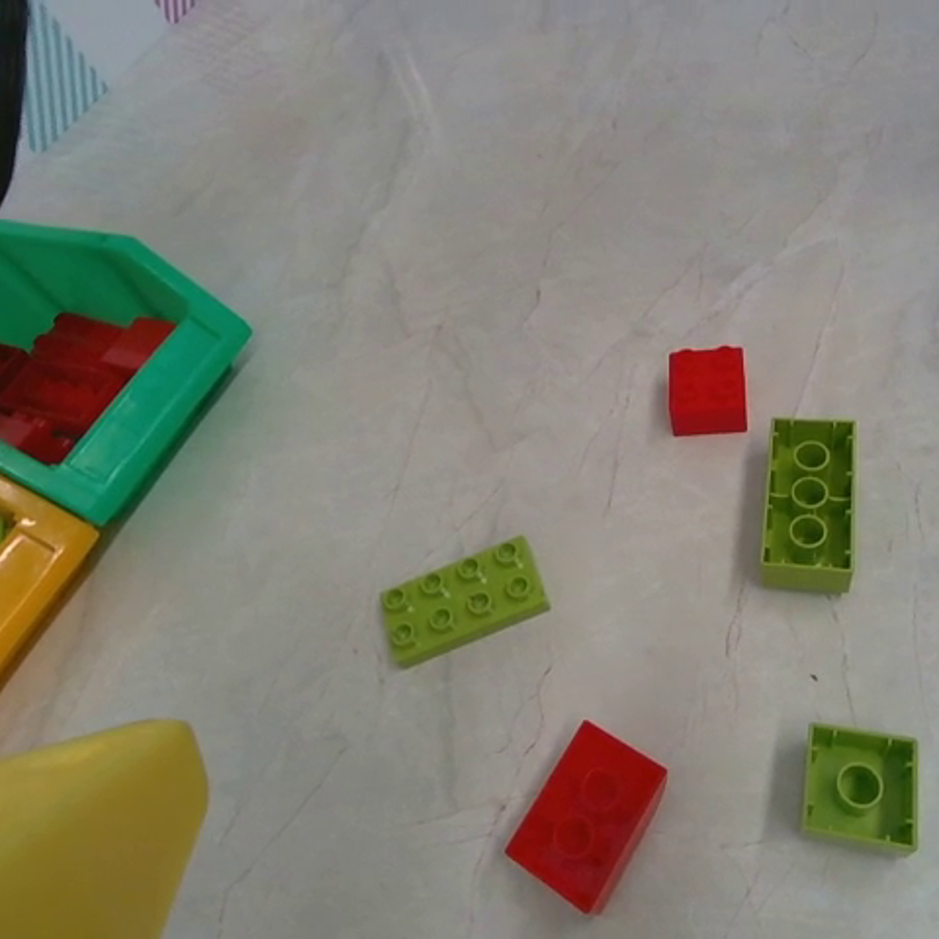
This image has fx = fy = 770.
Q: Judging by the photo, is the eight-stud lime brick near (x=462, y=599) more to the left or more to the right than the small red cube near (x=709, y=390)?
A: left
Q: left or right: which way does the oblong lime brick near (x=810, y=505) go to reach the eight-stud lime brick near (x=462, y=599)?
A: left
Q: Which way must the small lime square near (x=861, y=787) move to reach the eight-stud lime brick near (x=462, y=599), left or right?
A: left
Q: As the camera sees it, how much left or right, up or down, and forward or back does the small lime square near (x=861, y=787) need to travel to get to the red brick near (x=589, y=818)? Report lengths in cm.
A: 8.2cm to the left, then 1.3cm down, then 0.8cm forward
Q: Is the gripper's fingertip position short of the oblong lime brick near (x=810, y=505) after moving 30cm forward?
A: no
